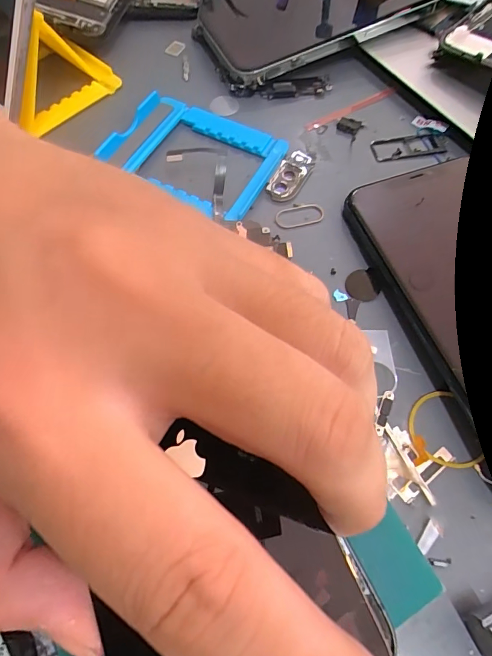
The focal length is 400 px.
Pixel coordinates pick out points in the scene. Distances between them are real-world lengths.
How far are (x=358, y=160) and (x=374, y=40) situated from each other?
0.086 meters

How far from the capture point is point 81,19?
0.767ft

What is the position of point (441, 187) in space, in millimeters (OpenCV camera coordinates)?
(98, -71, 201)

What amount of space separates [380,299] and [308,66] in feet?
0.508

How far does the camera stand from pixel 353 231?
0.196 metres

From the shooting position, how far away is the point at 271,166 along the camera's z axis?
0.691ft

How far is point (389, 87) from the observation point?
9.44 inches

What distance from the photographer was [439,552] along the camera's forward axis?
0.140 m

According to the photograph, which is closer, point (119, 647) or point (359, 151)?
point (119, 647)

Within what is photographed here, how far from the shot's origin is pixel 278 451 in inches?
2.90

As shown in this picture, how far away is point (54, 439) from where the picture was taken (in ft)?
0.208

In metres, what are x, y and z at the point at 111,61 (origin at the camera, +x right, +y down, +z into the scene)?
(-0.082, -0.163, 0.244)

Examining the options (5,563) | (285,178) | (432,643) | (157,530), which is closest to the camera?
(157,530)

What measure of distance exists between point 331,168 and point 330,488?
18.4 cm

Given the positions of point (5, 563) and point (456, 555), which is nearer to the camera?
point (5, 563)

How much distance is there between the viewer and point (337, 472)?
0.075m

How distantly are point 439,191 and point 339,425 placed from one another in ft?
0.573

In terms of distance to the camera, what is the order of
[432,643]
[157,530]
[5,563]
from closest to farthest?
[157,530] → [5,563] → [432,643]

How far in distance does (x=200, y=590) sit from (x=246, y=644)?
0.011 meters

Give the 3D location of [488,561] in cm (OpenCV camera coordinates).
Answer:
(8.4, 8.1, 14.0)

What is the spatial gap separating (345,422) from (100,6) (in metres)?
0.287

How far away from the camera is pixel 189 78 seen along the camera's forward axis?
244 millimetres

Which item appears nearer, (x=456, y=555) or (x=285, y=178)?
(x=456, y=555)
